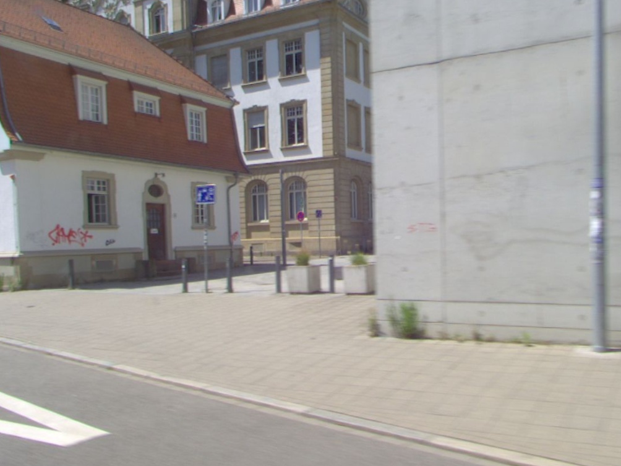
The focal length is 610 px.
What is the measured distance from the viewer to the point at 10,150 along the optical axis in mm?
19668

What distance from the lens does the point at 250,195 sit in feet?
137

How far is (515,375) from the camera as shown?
6597 millimetres

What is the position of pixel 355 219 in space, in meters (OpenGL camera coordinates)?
(3.10, 0.86, -40.95)

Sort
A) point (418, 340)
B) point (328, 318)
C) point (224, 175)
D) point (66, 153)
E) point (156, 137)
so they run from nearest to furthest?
point (418, 340) → point (328, 318) → point (66, 153) → point (156, 137) → point (224, 175)

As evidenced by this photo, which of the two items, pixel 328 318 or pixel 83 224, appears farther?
pixel 83 224

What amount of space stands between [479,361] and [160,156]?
1977 centimetres

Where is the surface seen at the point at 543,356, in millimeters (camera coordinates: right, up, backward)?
(2883, -1464, -7295)

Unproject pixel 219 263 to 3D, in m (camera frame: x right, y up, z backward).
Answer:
(-4.10, -1.38, -27.88)

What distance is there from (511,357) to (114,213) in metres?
18.6

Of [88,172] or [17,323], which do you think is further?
[88,172]

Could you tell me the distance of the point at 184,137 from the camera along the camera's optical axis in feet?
87.5

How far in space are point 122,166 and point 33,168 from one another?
3739mm

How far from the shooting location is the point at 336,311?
38.9 ft

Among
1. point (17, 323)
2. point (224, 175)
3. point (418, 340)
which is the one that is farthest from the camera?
point (224, 175)

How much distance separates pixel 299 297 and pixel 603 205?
8268 mm

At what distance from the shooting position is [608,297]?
710 cm

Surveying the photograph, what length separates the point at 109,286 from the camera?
2014 cm

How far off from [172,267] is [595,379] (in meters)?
20.4

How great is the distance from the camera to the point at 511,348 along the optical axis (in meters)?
7.90

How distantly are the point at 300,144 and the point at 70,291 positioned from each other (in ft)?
101

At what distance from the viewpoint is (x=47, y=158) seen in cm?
2075

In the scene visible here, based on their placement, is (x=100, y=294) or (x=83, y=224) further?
(x=83, y=224)
